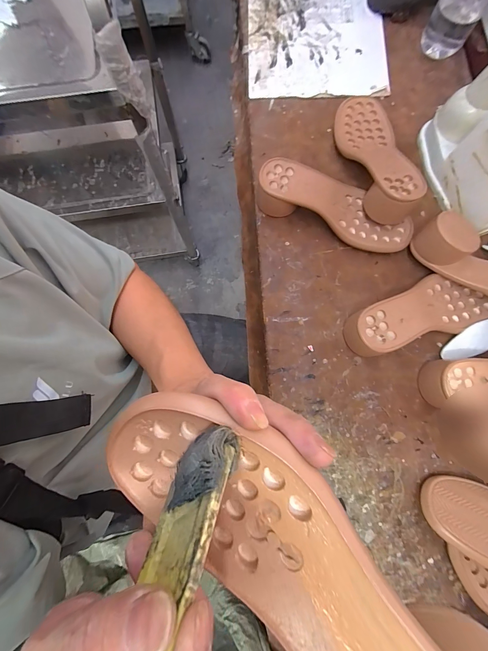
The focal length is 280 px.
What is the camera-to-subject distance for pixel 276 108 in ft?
1.51

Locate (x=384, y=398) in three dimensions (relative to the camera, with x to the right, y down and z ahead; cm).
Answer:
(18.9, 9.8, 37.7)

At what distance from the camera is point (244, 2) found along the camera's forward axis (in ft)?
1.64

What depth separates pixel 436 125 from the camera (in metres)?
0.41

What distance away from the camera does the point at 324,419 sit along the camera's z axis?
0.37 m

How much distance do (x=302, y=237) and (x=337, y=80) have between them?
0.952 ft

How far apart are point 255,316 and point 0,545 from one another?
0.37 m

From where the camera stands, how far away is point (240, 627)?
1.235ft

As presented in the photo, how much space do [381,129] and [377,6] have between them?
0.815 ft

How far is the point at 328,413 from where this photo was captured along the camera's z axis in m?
0.38

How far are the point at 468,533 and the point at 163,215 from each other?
3.453ft

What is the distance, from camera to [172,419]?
145mm

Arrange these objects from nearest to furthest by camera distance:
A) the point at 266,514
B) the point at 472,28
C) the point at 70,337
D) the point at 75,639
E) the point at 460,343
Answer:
the point at 75,639
the point at 266,514
the point at 70,337
the point at 460,343
the point at 472,28

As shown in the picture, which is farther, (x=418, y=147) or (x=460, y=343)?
(x=418, y=147)

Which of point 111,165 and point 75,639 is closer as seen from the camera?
point 75,639

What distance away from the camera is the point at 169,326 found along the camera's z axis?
0.31m

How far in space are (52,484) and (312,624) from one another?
0.22 meters

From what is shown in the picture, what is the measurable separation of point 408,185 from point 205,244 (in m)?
0.89

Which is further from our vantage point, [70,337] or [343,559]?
[70,337]

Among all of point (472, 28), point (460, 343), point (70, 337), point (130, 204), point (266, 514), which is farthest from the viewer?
point (130, 204)

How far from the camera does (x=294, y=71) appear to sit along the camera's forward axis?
475 mm

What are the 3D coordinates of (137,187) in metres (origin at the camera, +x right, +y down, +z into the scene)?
(-0.269, -0.349, 0.710)

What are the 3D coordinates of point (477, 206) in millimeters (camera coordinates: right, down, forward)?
(317, -162, 379)
